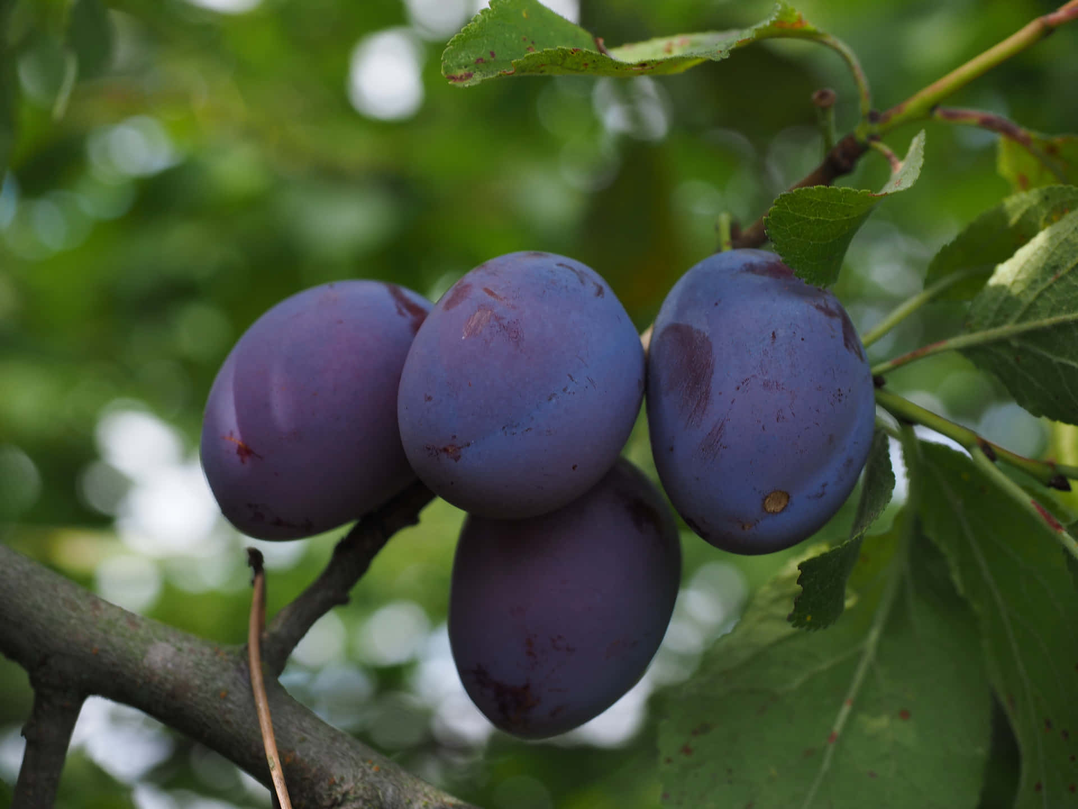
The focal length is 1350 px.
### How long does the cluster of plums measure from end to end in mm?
97 millimeters

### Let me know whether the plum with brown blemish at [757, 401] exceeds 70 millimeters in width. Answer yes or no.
no

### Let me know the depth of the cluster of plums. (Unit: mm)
185 millimeters

